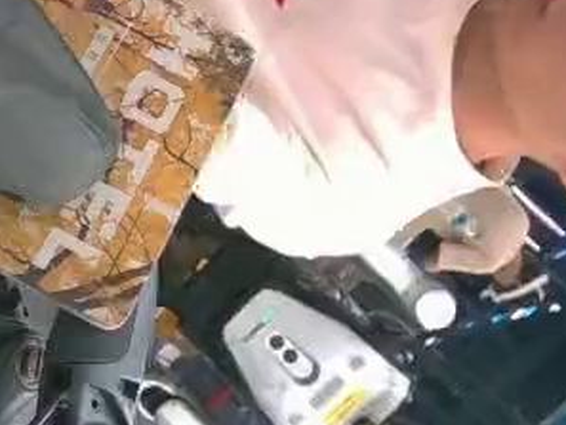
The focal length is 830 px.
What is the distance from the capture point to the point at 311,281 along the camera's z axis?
195.9cm

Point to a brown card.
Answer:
(178, 159)

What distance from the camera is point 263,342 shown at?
6.065 ft

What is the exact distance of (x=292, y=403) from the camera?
1.84m

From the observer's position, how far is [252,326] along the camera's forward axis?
185.1cm

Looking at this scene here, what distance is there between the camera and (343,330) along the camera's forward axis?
1.88 meters

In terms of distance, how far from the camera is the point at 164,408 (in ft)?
6.24
